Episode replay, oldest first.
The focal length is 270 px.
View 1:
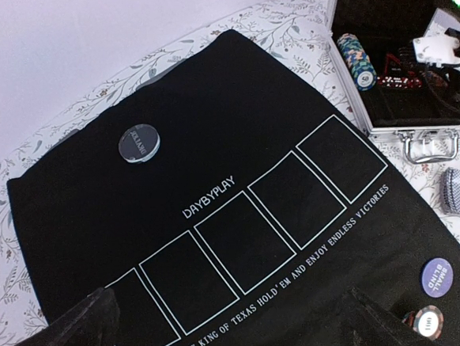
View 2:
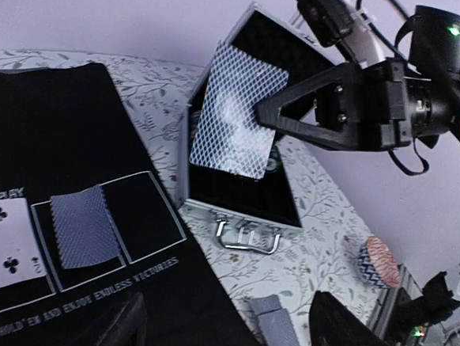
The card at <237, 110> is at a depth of 181mm.
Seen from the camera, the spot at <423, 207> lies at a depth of 578mm.
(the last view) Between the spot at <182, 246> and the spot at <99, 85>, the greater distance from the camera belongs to the spot at <99, 85>.
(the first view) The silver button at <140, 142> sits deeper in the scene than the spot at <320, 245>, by 82mm.
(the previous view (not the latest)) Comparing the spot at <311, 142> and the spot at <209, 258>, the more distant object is the spot at <311, 142>.
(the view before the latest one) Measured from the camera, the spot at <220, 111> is 365mm away.
